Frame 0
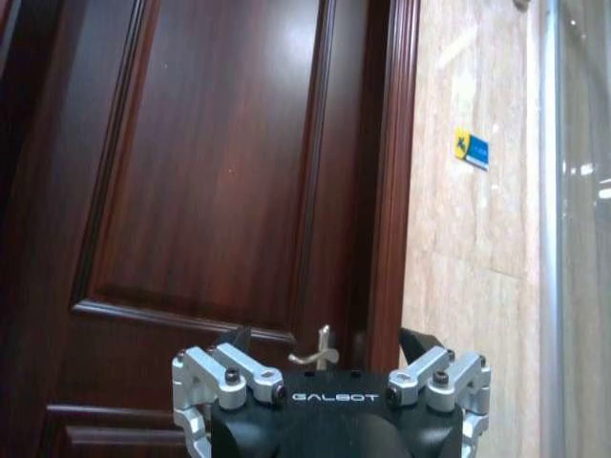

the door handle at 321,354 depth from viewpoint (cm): 72.5
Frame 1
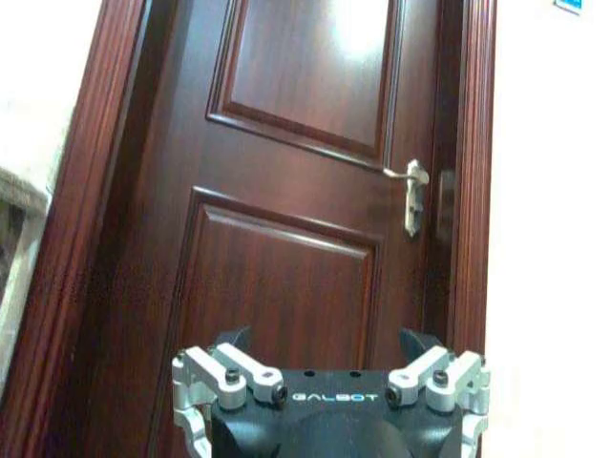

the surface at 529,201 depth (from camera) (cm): 72.6
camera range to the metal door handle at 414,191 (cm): 77.3
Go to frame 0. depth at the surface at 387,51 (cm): 78.4
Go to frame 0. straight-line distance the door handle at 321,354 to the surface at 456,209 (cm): 44.4
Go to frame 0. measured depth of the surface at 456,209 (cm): 80.6
